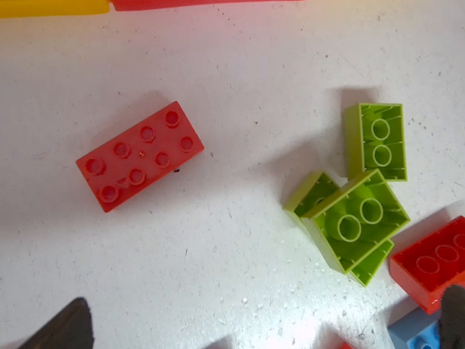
Prompt: If this photo were flipped top-to-bottom, on which side of centre would the red lego seen at (132, 161) be: left or right?
Response: Left.

Prompt: If this photo were mirrored left-to-right, would the lime-green plastic brick seen at (373, 121) then appear to the left of the red lego seen at (132, 161)?
Response: Yes.

